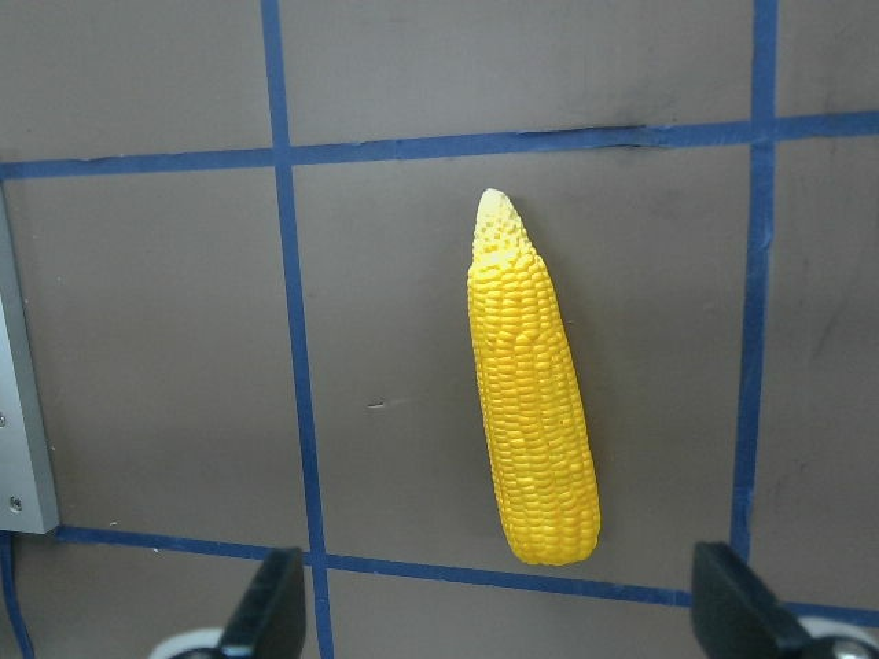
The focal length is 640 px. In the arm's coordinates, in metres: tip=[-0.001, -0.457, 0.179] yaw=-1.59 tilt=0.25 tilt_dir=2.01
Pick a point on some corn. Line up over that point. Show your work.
Corn: pixel (526, 378)
Where the gripper would land: (536, 395)
Error right in the picture ~ -0.004 m
Error up in the picture ~ 0.008 m
Picture right, in the arm's axes = (cos(yaw), sin(yaw)) = (cos(-1.59), sin(-1.59)) = (-0.019, -1.000)
Picture up, in the arm's axes = (-sin(yaw), cos(yaw)) = (1.000, -0.019)
Move = error right * picture right + error up * picture up = -0.004 * (-0.019, -1.000) + 0.008 * (1.000, -0.019) = (0.008, 0.004) m
Target = tip + move = (-0.001, -0.457) + (0.008, 0.004) = (0.007, -0.453) m
Distance to move = sqrt(0.008**2 + 0.004**2) = 0.009 m
Lined up before the move (within 0.02 m)? 0.009 < 0.02, so yes
